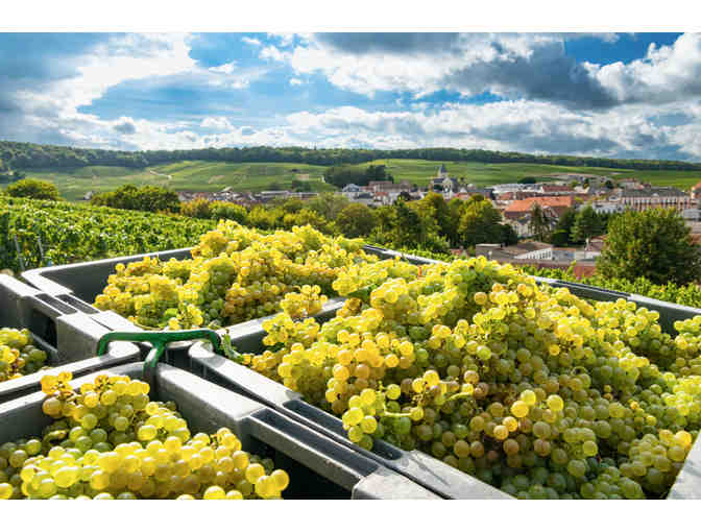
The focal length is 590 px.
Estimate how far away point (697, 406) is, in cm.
55.1
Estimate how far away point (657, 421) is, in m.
0.548
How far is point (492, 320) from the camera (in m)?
0.539
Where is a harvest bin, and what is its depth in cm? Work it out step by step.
Location: (97, 277)
Opposite edges: (22, 277), (394, 256)
Size in pixels = √((394 − 22)² + (277 − 256)²) = 373 px
True size ≈ 62.0 cm
Depth = focal length × true size / size in pixels = 590 × 62.0 / 373 = 98.1 cm
